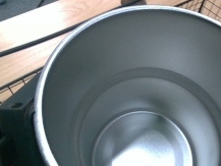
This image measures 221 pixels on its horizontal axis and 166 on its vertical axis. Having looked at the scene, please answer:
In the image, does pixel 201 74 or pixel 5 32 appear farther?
pixel 5 32

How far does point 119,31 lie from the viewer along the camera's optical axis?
8.2cm

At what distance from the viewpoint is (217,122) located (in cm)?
8.5

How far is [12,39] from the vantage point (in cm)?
36.2

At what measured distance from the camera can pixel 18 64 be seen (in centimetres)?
33.1

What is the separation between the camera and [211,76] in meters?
0.084

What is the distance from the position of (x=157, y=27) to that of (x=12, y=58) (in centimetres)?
29.9

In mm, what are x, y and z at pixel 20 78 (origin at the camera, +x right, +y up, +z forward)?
(-78, 4, 212)

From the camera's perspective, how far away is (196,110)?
0.308 feet

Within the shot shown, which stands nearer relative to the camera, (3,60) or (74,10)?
(3,60)

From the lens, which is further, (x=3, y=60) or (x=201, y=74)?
(x=3, y=60)

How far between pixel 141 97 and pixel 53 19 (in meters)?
0.327

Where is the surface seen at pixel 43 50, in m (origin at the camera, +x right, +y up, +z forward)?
(-0.097, 0.048, 0.347)

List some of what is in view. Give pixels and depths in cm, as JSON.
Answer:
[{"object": "cup", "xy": [162, 105], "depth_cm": 10.2}]

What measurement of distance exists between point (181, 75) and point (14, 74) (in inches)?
10.92

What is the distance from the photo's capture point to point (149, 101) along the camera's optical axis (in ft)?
0.336

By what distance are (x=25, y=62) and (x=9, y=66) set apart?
0.069ft

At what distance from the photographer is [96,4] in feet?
1.364
